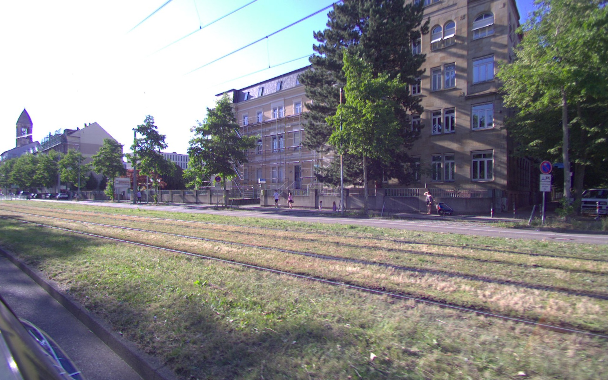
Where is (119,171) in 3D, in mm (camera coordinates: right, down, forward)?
(-29308, -2800, 51590)

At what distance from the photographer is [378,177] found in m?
26.1

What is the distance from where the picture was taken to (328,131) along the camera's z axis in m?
28.1

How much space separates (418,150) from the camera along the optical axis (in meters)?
31.1

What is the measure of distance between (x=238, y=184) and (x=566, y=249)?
44158 mm

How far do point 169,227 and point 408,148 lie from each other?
20679mm

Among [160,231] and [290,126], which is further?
[290,126]

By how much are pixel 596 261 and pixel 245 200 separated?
140 ft

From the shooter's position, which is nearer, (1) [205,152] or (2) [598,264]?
(2) [598,264]

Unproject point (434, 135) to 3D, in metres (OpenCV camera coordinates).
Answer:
(13.03, -5.01, 30.45)

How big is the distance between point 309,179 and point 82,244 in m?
33.9

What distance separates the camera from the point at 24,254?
7074mm

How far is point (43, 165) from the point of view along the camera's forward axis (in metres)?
75.8

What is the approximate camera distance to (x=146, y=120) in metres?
40.5

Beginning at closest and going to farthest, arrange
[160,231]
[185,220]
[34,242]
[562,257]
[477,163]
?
[562,257] < [34,242] < [160,231] < [185,220] < [477,163]

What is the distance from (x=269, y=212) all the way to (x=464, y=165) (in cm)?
1796

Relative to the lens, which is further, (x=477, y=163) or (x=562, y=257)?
(x=477, y=163)

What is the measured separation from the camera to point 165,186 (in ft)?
195

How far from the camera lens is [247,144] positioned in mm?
32553

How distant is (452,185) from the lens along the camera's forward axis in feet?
95.2

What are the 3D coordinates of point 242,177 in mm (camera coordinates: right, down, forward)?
(-9010, -1737, 50120)

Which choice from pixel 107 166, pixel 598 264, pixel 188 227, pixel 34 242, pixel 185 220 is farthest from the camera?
pixel 107 166

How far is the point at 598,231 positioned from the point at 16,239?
20749 mm
